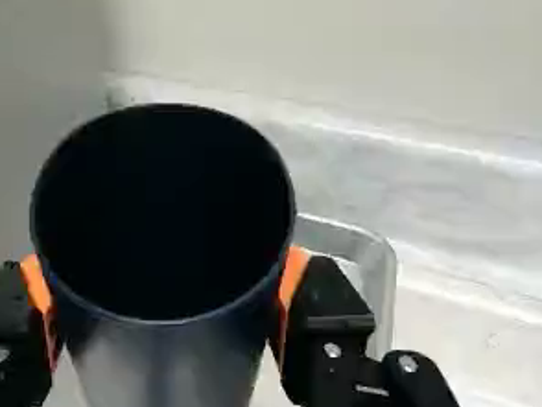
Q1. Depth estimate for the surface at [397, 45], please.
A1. About 33 cm.

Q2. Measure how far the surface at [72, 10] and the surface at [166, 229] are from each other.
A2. About 19 cm apart.

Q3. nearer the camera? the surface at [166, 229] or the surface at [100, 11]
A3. Should be the surface at [166, 229].

